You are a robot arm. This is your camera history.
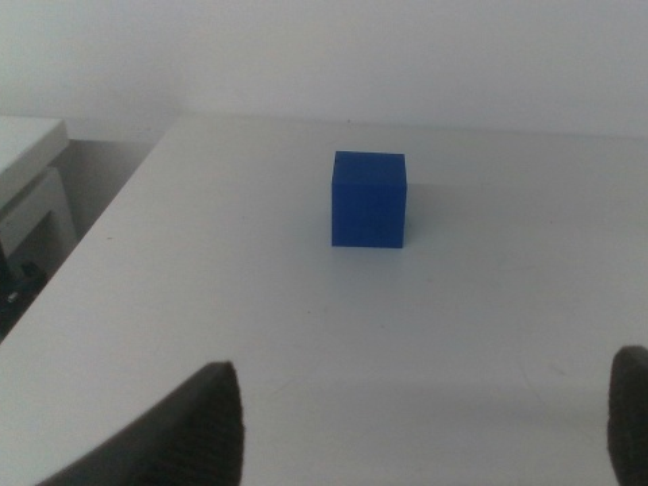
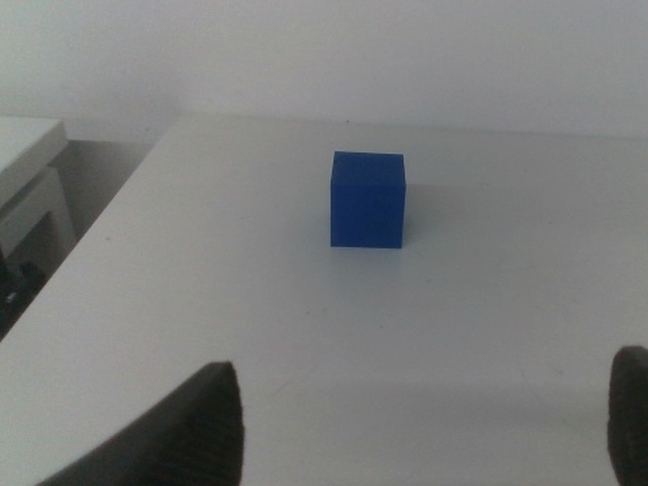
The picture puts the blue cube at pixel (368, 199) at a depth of 41.4 cm.
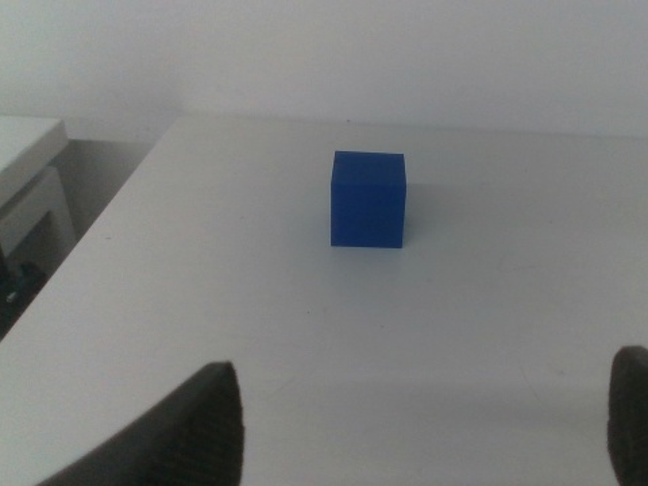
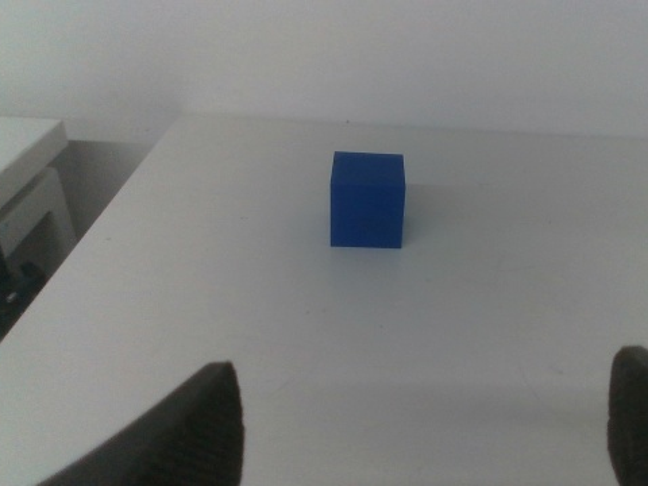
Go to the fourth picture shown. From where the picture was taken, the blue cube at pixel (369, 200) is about 41.4 cm away.
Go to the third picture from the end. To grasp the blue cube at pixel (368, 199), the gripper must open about 5.1 cm.
